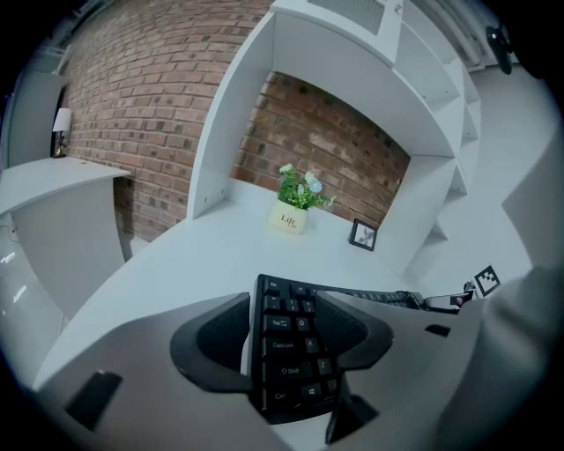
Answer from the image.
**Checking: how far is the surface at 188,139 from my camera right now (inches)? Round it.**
The depth is 16in.

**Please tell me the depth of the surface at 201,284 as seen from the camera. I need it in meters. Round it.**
Close to 0.15m.

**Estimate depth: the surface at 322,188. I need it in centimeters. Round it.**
About 56cm from the camera.

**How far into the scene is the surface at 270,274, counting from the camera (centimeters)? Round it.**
Approximately 21cm.

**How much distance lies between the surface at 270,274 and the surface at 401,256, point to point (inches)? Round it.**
I'd say 21in.

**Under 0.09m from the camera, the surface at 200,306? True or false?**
true

